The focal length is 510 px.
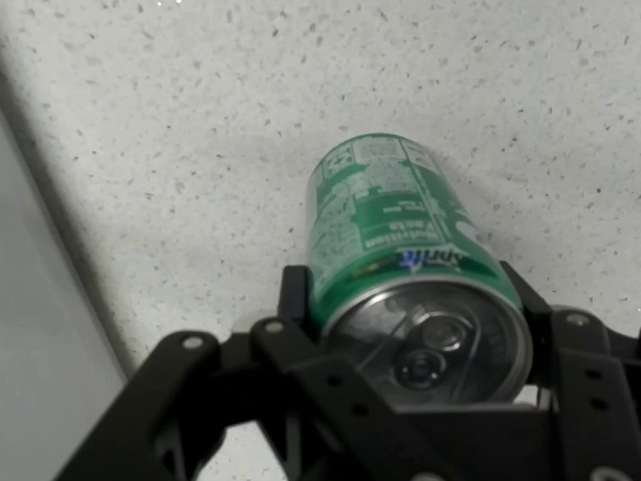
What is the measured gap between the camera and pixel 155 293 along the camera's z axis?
0.818 ft

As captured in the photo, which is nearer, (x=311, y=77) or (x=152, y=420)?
(x=152, y=420)

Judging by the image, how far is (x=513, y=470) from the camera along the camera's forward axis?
0.267 ft

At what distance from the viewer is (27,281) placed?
24.4 centimetres

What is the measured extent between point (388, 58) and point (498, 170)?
67mm

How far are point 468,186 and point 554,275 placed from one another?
6.4 cm

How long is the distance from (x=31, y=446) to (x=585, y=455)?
0.322 meters

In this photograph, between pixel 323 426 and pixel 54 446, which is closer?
pixel 323 426

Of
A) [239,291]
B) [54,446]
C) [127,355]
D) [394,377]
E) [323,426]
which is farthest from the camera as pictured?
[54,446]

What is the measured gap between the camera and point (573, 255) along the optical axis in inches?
9.43

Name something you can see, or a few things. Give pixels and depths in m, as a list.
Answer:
- green can [388, 208]: 0.150 m

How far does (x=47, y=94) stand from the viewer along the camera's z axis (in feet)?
0.662

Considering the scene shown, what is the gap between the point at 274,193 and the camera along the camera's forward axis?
0.733ft

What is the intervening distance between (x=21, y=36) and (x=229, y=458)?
24.8 cm

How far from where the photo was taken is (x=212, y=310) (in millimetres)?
255

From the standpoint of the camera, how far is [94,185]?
0.726 feet

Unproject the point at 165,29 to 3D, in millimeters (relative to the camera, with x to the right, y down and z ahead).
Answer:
(-58, -79, 190)

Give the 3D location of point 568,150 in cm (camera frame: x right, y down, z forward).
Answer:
(10.2, -3.7, 21.5)
